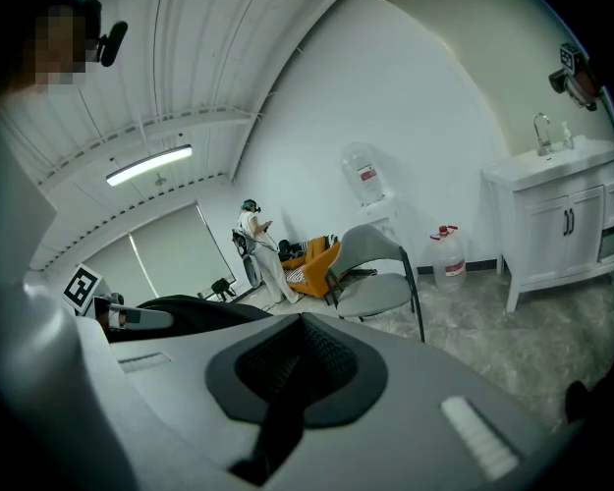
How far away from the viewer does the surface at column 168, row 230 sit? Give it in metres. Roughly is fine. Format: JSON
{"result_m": 2.5}
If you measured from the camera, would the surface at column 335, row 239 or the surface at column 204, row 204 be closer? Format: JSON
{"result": "surface at column 335, row 239"}
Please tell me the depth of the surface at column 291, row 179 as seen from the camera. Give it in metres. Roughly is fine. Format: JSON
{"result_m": 2.0}
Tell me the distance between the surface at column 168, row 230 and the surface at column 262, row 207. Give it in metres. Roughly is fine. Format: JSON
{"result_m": 2.2}
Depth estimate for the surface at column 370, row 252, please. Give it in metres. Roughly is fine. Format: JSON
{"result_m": 1.0}
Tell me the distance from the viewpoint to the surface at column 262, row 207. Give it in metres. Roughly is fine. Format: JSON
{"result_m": 2.9}
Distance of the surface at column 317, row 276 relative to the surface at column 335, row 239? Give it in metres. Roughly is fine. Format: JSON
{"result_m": 0.6}
